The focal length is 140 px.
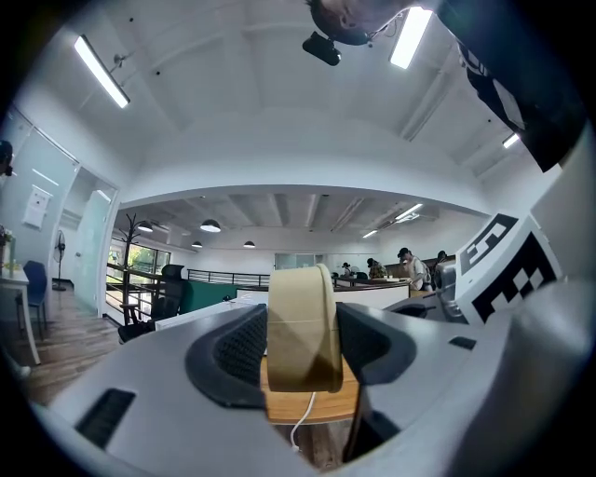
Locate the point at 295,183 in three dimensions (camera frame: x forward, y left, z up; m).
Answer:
(1.574, 0.030, 0.631)

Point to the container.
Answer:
[300,327]

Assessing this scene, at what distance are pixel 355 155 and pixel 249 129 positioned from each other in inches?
65.05

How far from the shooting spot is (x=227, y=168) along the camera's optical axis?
1.642 metres

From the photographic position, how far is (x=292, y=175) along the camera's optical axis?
5.282 ft

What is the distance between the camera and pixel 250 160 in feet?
5.487

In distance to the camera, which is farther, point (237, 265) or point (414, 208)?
point (237, 265)

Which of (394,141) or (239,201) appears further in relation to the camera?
(239,201)

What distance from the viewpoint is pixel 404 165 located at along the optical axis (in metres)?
1.724

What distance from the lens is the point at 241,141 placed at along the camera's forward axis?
69.42 inches

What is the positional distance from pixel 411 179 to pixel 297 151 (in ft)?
5.601

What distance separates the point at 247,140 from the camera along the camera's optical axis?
1.765 m

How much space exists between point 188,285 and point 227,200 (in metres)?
3.880

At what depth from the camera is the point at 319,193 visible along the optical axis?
5.655 ft

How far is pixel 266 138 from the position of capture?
1769 mm

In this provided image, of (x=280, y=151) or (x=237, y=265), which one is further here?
(x=237, y=265)

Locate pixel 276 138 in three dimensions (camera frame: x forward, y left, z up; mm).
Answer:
(1769, 319, 1428)

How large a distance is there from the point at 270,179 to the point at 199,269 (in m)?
6.445
